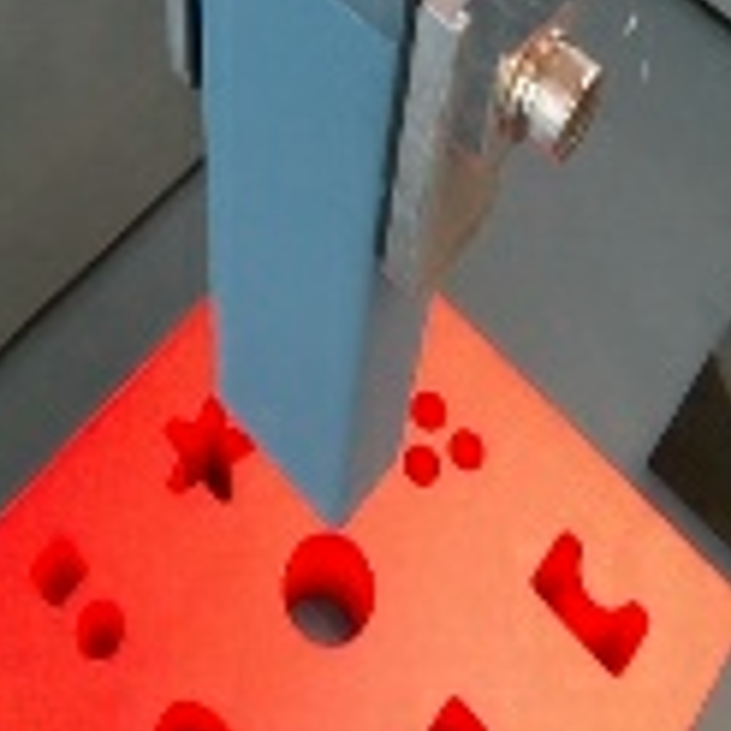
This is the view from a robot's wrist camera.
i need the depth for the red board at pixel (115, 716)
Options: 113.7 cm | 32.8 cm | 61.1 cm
32.8 cm
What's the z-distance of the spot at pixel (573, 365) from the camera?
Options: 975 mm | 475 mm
475 mm
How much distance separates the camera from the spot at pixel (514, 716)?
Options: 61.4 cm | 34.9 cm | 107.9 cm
34.9 cm
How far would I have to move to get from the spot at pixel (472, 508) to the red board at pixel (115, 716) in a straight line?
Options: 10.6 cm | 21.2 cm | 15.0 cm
15.0 cm
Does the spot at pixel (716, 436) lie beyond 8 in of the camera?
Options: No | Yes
Yes
